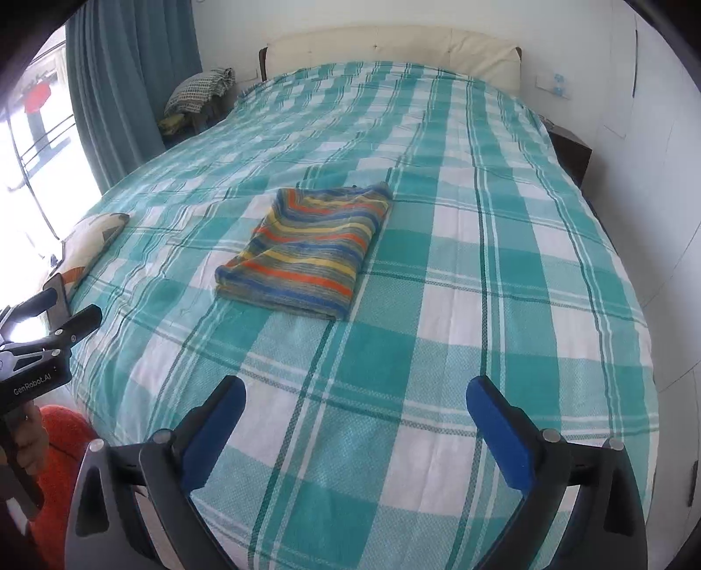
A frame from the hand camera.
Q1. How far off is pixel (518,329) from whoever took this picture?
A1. ~0.266 meters

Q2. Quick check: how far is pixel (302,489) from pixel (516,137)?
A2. ~1.123 meters

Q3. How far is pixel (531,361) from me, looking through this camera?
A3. ~0.242 meters

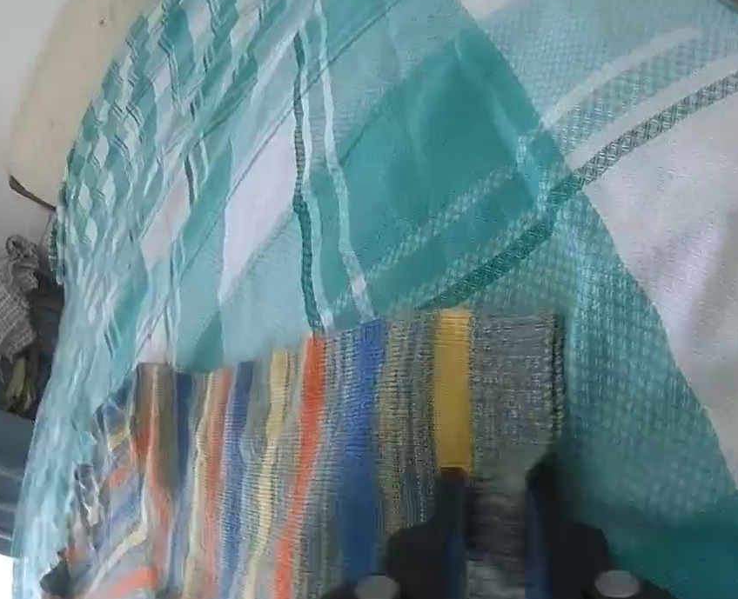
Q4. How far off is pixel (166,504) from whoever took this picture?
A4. ~0.244 meters

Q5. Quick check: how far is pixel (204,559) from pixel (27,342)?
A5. ~2.488 meters

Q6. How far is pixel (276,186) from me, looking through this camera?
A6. ~0.249 meters

